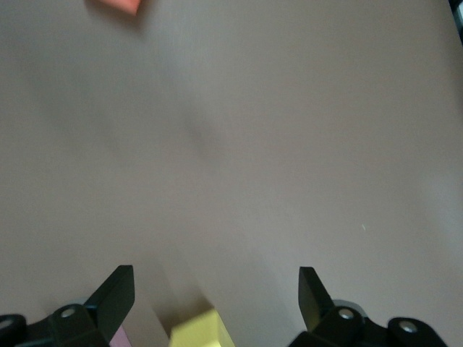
Teleop question: on the wrist feed, do I drive up or down to aim at the yellow block located at (x=199, y=329)? Return JSON.
=> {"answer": "down"}
How big is the sideways gap from the hand to the yellow block located at (x=199, y=329), and which way (centimeters)? Return JSON. Use signs: + is right.
=> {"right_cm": -3.0}
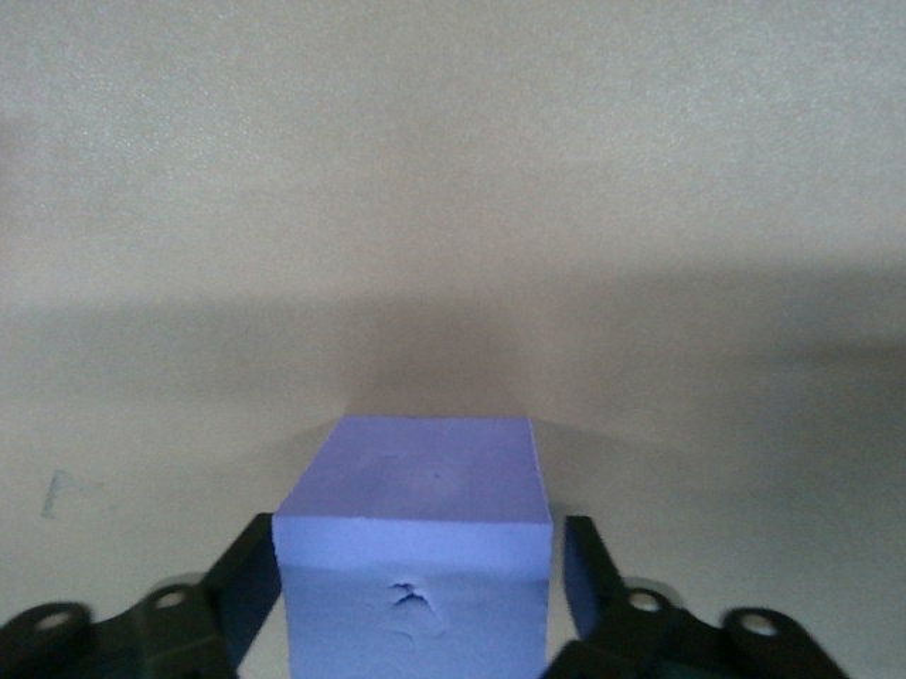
Teleop question: on the wrist feed, do I drive up or down to aim at the purple block located at (x=426, y=481)? Return JSON.
=> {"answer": "up"}
How big is the sideways gap from the hand to the purple block located at (x=426, y=481), and which way (centimeters)? Return JSON. Use signs: + is right.
=> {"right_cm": 0.3}
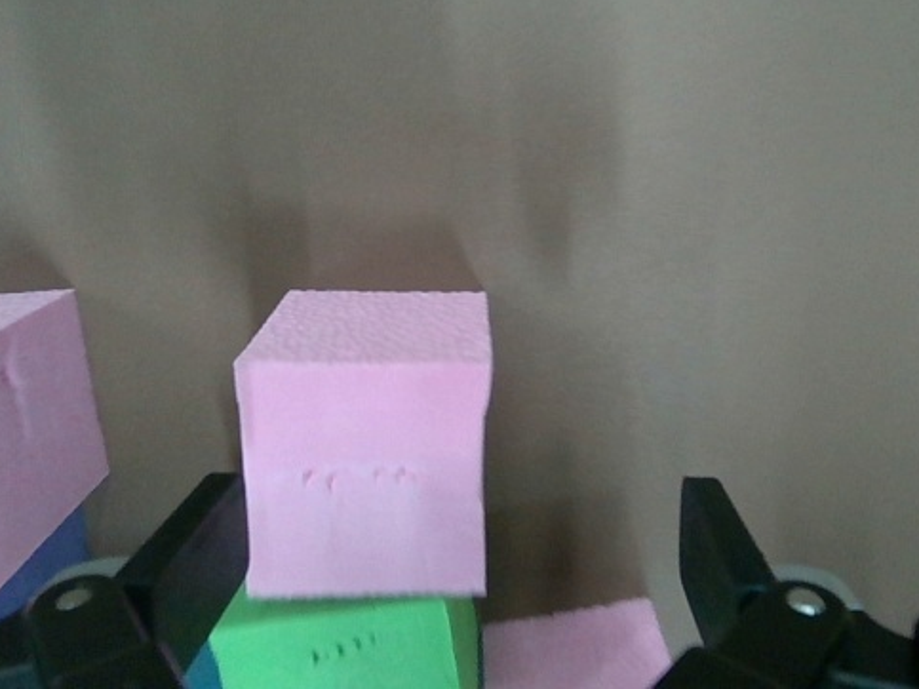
Teleop question: on the wrist feed, do I drive up or down to aim at the green cube located at (x=343, y=649)? Return JSON.
=> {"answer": "down"}
How big is the sideways gap from the hand to the green cube located at (x=343, y=649), and which way (centimeters)? Return JSON. Positive means right.
=> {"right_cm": -2.9}
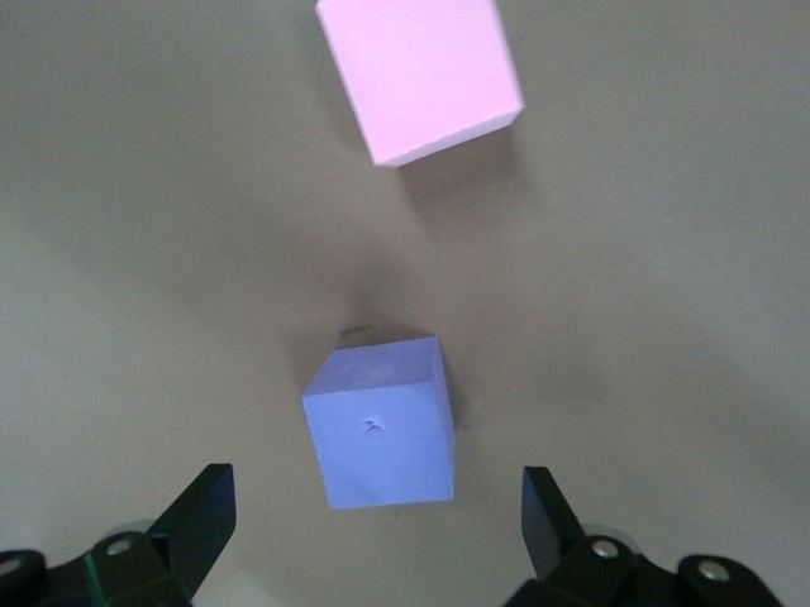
Teleop question: on the wrist feed, do I drive up or down to aim at the pink block? Return JSON.
=> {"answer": "up"}
How big is the sideways gap from the hand to the pink block, and which way (centimeters)? Return JSON. Positive means right.
=> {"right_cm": 1.4}
